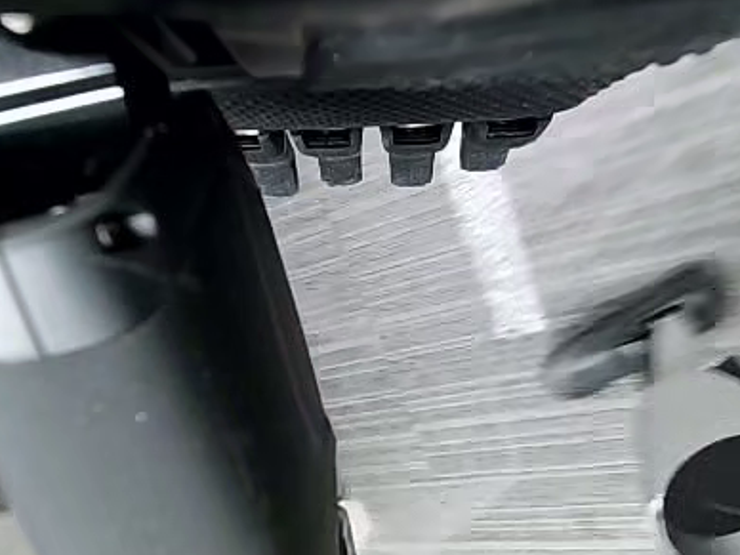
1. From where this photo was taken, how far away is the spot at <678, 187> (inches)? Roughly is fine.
22in
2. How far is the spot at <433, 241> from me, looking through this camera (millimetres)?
676mm
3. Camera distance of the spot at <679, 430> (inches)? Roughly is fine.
15in
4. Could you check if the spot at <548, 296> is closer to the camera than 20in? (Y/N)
N
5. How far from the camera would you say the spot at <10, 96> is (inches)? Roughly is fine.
2in
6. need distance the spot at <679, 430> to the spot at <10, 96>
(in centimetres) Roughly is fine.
43cm
